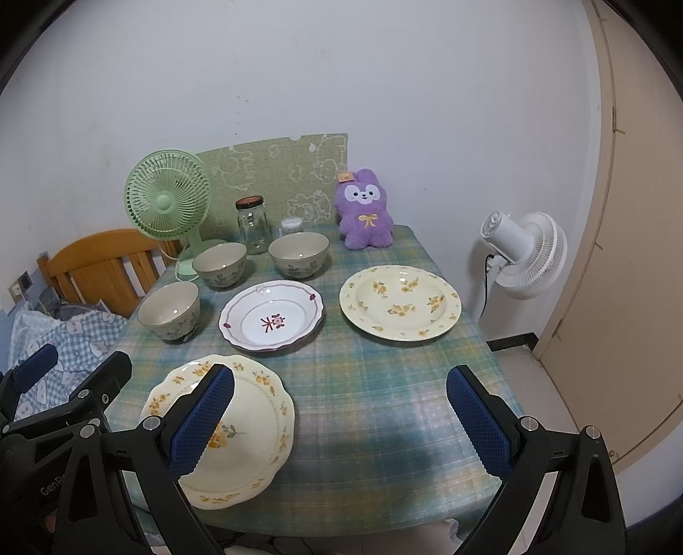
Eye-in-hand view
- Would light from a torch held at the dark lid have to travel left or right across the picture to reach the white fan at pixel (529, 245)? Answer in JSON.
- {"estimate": "right"}
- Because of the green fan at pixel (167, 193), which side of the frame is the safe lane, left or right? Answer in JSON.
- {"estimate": "right"}
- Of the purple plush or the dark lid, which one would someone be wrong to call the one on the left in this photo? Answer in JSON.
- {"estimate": "the purple plush"}
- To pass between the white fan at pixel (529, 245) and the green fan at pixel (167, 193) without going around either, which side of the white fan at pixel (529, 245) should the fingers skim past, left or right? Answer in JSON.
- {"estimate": "left"}
